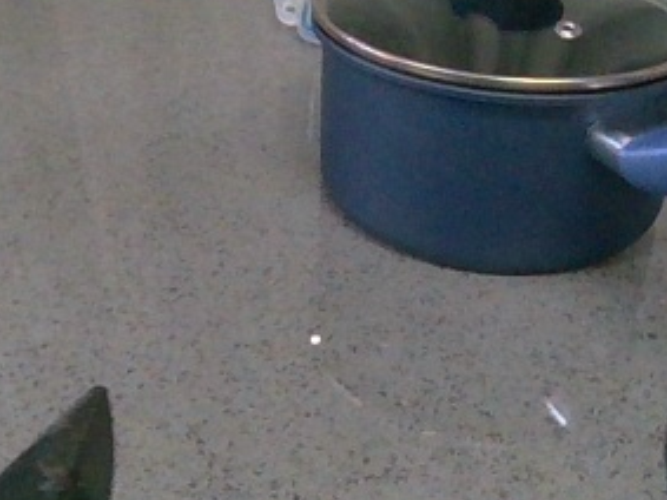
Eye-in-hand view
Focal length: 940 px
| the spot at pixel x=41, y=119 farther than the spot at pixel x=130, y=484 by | 211 millimeters |
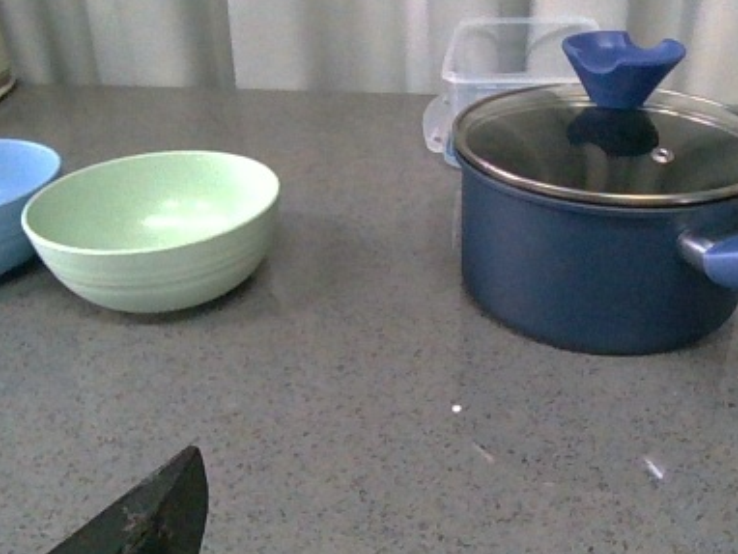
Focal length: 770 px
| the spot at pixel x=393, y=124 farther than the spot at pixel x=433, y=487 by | 398 millimeters |
